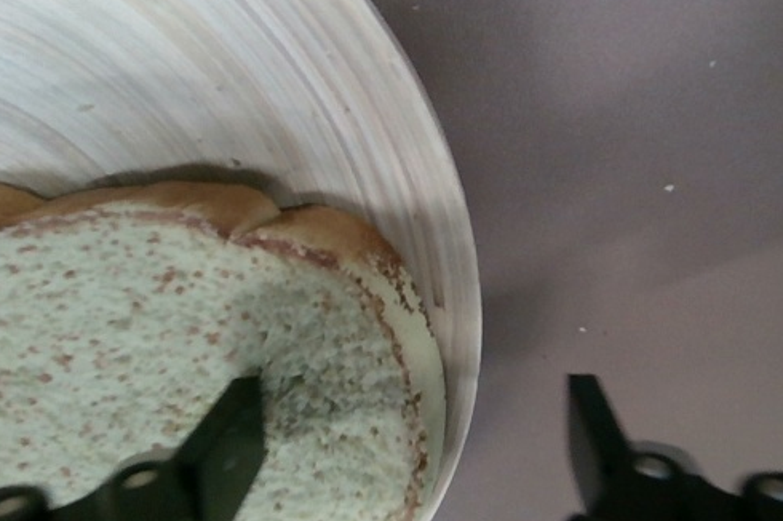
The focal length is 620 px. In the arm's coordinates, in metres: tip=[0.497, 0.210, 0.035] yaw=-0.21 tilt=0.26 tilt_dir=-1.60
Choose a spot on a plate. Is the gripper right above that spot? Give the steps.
Plate: at (181, 24)
Going straight down, the gripper lands at: (415, 395)
Offset right in the picture ≈ -0.046 m
Offset up in the picture ≈ 0.097 m
Picture right, in the arm's axes = (cos(yaw), sin(yaw)) = (cos(-0.21), sin(-0.21)) = (0.978, -0.208)
Picture up, in the arm's axes = (-sin(yaw), cos(yaw)) = (0.208, 0.978)
Move = offset right × picture right + offset up × picture up = -0.046 × (0.978, -0.208) + 0.097 × (0.208, 0.978) = (-0.025, 0.104) m
New position = tip + move = (0.497, 0.210) + (-0.025, 0.104) = (0.472, 0.314) m
Distance to move = √((-0.025)² + 0.104²) = 0.107 m
Lined up (within 0.02 m)? 0.107 ≥ 0.02, so no
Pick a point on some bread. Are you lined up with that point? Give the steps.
Bread: at (133, 344)
Going straight down, the gripper lands at: (415, 395)
Offset right in the picture ≈ -0.068 m
Offset up in the picture ≈ 0.021 m
Picture right, in the arm's axes = (cos(yaw), sin(yaw)) = (cos(-0.21), sin(-0.21)) = (0.978, -0.208)
Picture up, in the arm's axes = (-sin(yaw), cos(yaw)) = (0.208, 0.978)
Move = offset right × picture right + offset up × picture up = -0.068 × (0.978, -0.208) + 0.021 × (0.208, 0.978) = (-0.062, 0.035) m
New position = tip + move = (0.497, 0.210) + (-0.062, 0.035) = (0.435, 0.245) m
Distance to move = √((-0.062)² + 0.035²) = 0.071 m
Lined up (within 0.02 m)? 0.071 ≥ 0.02, so no
